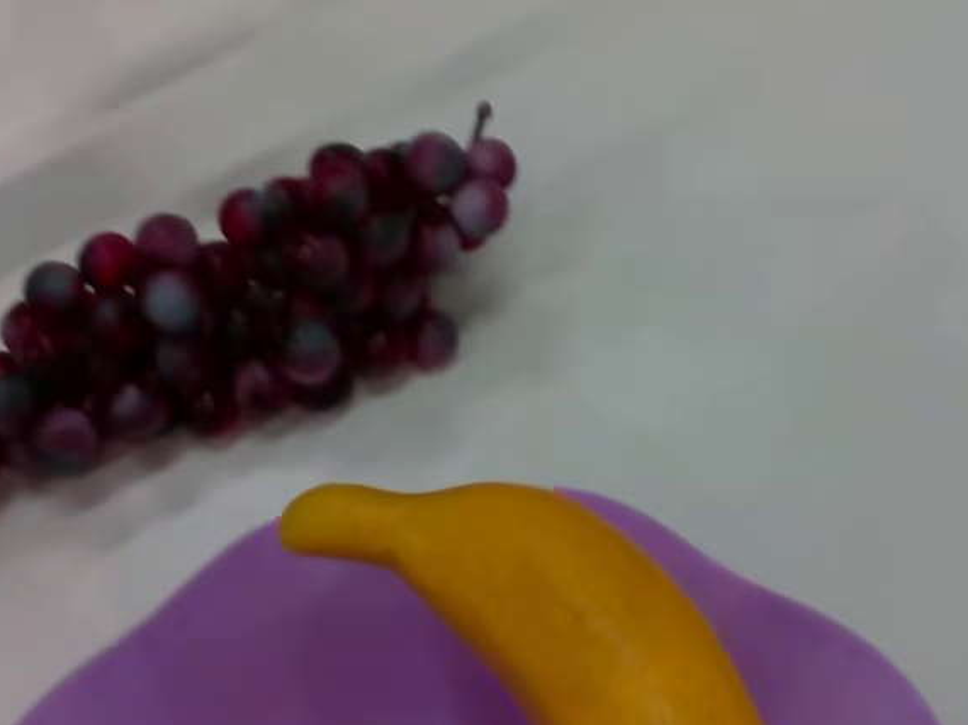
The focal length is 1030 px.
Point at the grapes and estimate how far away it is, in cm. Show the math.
Location: (226, 340)
Opposite edges: (147, 219), (232, 430)
Size in the image = √((232 - 147)² + (430 - 219)²) = 227 px
True size ≈ 6.6 cm
Depth = focal length × true size / size in the image = 1030 × 6.6 / 227 = 29.9 cm
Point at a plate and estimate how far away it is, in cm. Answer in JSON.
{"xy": [208, 680], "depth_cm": 23.9}
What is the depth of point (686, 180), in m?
0.368
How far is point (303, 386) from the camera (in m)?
0.307
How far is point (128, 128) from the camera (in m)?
0.409
